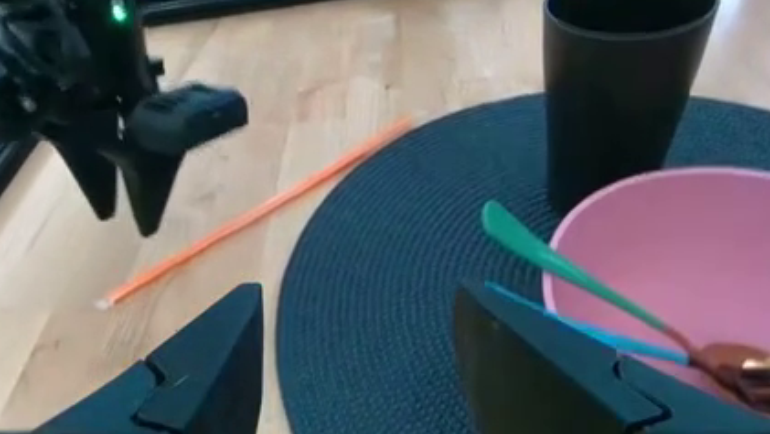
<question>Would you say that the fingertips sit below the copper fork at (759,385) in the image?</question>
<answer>No</answer>
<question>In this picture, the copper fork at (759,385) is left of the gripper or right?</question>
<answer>Right</answer>
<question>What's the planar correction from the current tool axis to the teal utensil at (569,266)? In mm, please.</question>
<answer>Right 104 mm, then down 57 mm</answer>
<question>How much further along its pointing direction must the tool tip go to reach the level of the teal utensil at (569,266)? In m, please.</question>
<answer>0.129 m</answer>
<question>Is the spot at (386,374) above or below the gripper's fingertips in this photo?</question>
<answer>Below</answer>
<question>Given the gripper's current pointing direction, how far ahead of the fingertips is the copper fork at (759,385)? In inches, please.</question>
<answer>4.4 in</answer>
